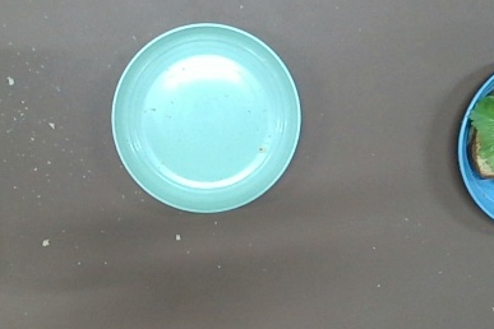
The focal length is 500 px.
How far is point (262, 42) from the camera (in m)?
0.501
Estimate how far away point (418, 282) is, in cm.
56.0
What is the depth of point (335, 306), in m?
0.565
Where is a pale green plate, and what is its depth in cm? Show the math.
Location: (206, 101)
Edges: (112, 118), (300, 118)
Size in the image = 300 - 112 = 188 px
Physical size ≈ 19.6 cm
Distance = focal length × physical size / size in the image = 500 × 19.6 / 188 = 52.1 cm
